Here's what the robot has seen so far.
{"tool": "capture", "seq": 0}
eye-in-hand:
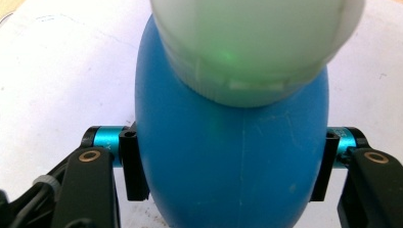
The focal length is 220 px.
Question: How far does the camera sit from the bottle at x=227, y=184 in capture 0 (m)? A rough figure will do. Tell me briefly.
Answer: About 0.07 m.

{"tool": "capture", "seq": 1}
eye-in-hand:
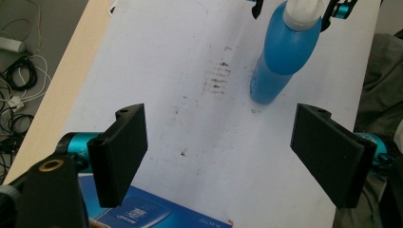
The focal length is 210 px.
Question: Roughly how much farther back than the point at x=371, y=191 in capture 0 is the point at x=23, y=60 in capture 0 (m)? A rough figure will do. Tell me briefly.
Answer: The point at x=23, y=60 in capture 0 sits 0.18 m further back.

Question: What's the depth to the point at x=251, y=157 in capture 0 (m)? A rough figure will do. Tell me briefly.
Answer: Roughly 0.07 m from the viewpoint.

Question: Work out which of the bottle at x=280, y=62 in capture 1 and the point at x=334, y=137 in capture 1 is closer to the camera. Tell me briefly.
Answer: That's the point at x=334, y=137 in capture 1.

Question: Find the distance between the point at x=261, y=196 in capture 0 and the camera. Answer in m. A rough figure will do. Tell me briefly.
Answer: Somewhere near 0.07 m.

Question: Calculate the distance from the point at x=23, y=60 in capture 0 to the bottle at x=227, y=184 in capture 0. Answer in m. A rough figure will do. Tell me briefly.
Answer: roughly 0.28 m

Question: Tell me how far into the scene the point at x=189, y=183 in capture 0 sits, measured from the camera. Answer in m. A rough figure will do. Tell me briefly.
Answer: About 0.07 m from the camera.

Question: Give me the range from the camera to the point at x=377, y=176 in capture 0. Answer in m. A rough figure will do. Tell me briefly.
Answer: Looks like 0.06 m.

